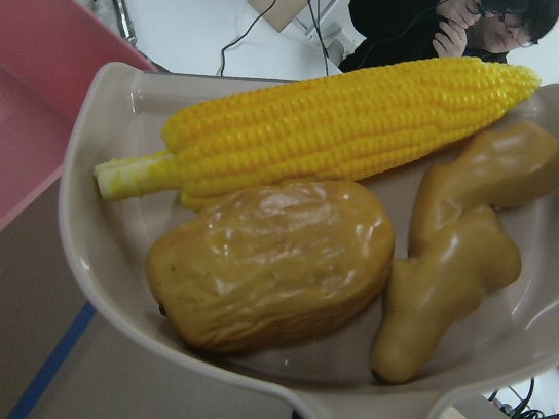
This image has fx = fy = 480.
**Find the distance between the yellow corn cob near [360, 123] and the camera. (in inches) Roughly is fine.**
It's 7 inches away.

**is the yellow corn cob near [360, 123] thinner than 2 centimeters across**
no

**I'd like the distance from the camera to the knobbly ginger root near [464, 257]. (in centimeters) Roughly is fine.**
About 18 centimeters.

